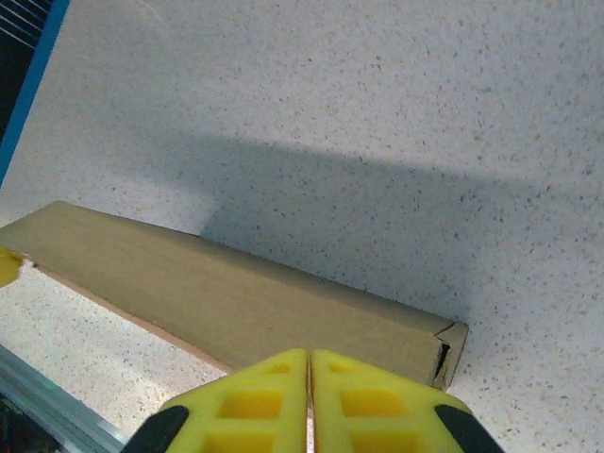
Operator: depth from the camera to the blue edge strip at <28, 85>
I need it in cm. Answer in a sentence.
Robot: The distance between the lens and the blue edge strip at <28, 85> is 66.3 centimetres.
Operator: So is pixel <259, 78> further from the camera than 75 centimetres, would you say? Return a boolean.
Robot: False
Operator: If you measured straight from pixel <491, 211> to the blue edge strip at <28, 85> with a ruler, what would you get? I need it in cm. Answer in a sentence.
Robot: Between pixel <491, 211> and the blue edge strip at <28, 85>, the distance is 78.6 centimetres.
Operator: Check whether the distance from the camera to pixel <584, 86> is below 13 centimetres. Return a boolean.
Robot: False
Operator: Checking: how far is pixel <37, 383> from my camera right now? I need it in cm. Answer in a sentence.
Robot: Measured from the camera, pixel <37, 383> is 47.7 centimetres away.
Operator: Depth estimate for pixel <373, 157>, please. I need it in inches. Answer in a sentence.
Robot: The camera sees pixel <373, 157> at a depth of 13.5 inches.
